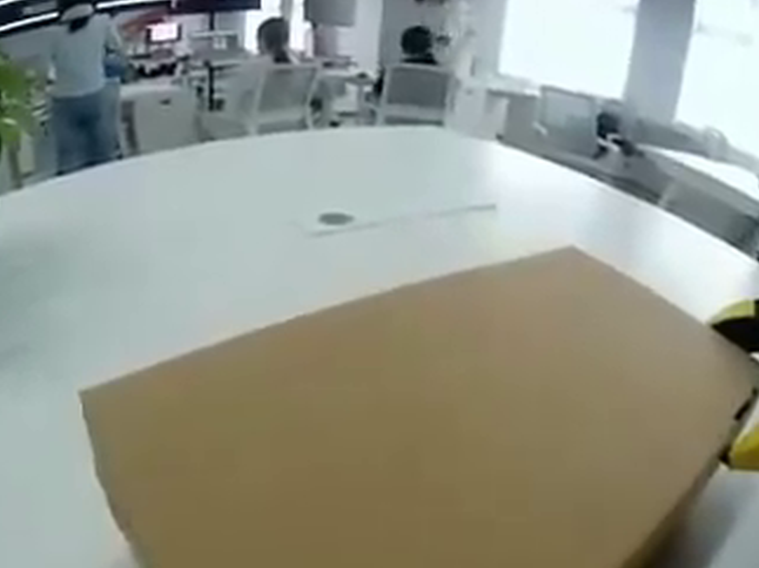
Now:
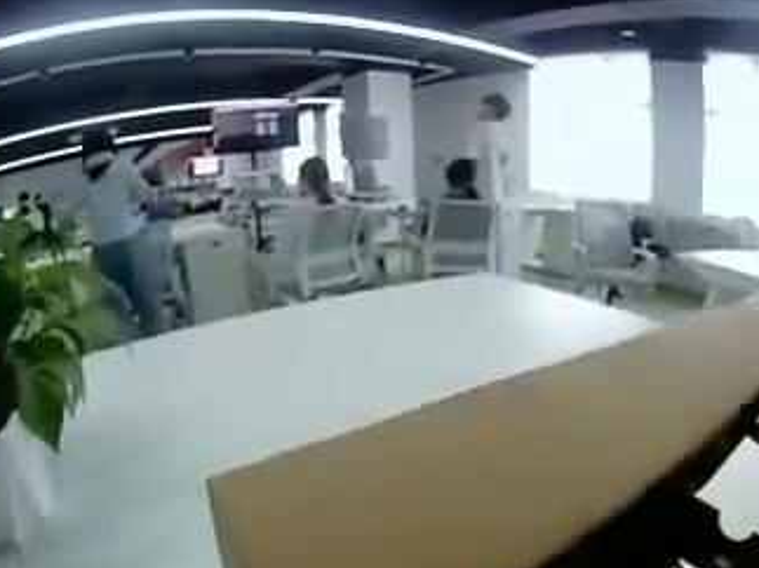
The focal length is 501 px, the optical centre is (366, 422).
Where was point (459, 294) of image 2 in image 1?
[407, 142]
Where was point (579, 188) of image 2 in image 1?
[549, 78]
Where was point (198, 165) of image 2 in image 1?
[156, 31]
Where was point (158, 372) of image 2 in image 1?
[84, 194]
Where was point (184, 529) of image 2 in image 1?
[81, 310]
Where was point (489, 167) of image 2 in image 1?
[458, 45]
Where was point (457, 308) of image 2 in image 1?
[396, 146]
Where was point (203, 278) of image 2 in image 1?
[149, 132]
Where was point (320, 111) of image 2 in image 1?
out of view
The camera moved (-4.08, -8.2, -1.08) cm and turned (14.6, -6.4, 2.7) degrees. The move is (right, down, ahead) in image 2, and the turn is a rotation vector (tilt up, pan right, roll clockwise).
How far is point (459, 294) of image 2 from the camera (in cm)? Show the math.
In image 1: (407, 142)
Lens distortion: too large to triangulate
Depth by eye ≈ 111.6 cm
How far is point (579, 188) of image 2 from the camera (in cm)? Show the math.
In image 1: (549, 78)
Lens distortion: too large to triangulate
Depth by eye ≈ 486.3 cm
